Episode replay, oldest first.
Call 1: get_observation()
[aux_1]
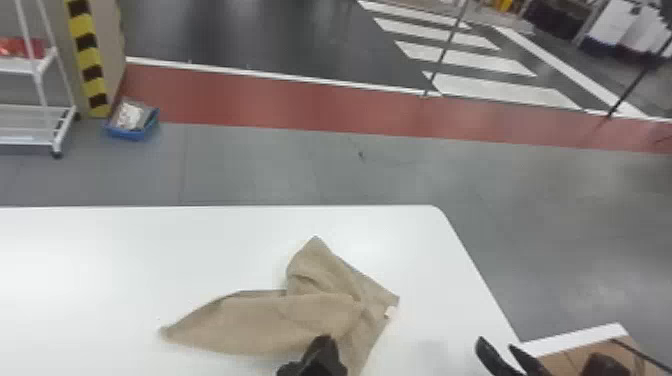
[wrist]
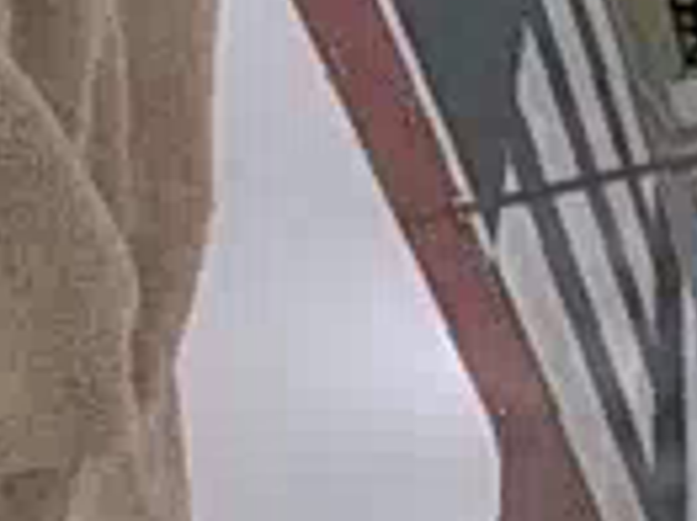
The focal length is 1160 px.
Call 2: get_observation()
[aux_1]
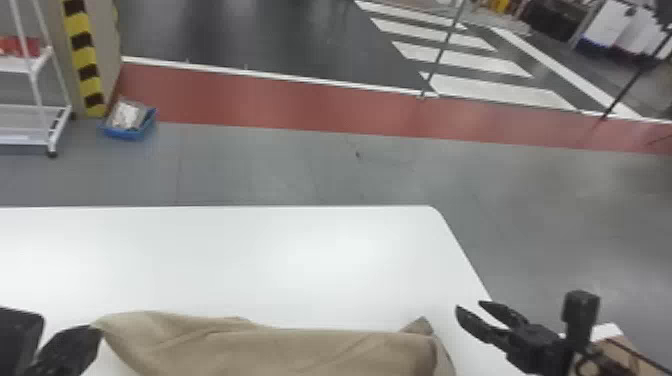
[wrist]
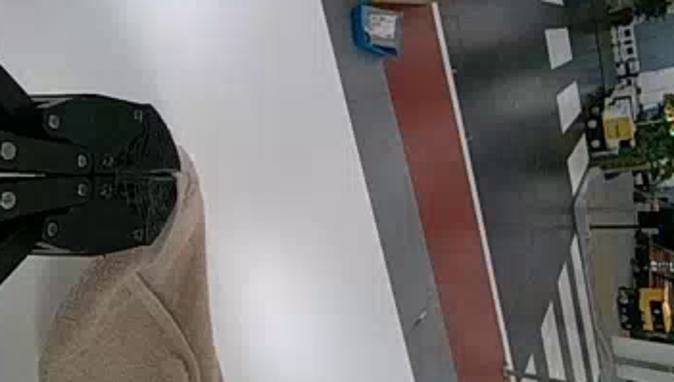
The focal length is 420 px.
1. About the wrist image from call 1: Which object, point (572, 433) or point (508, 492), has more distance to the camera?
point (572, 433)
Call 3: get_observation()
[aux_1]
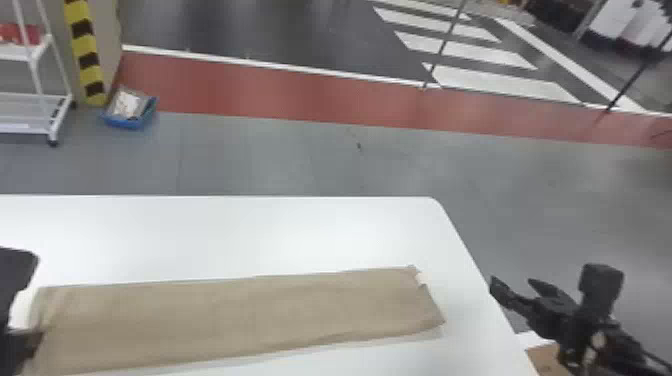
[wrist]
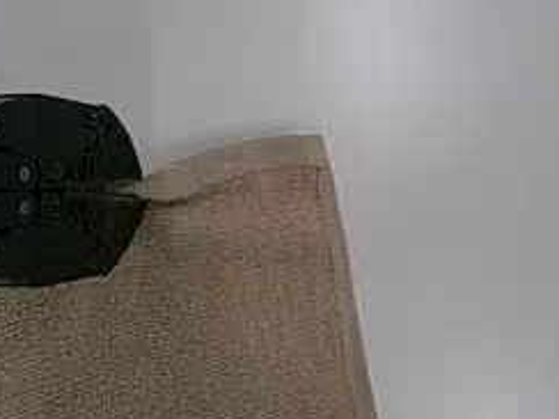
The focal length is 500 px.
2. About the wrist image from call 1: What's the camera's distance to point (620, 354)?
5.67 m
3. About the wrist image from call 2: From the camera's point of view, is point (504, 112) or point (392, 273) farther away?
point (504, 112)
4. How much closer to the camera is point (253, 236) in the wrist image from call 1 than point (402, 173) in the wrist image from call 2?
1.81 m
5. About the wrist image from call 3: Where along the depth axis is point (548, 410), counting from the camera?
0.28 m
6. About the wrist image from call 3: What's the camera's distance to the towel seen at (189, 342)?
0.21 m
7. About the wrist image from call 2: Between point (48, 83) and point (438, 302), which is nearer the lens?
point (48, 83)
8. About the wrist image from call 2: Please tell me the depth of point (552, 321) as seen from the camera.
4.56 m
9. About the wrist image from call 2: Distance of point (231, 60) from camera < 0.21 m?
nope
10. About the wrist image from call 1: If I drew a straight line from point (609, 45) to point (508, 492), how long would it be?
3.71 m
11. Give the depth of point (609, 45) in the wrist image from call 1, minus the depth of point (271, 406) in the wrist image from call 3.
6.46 m
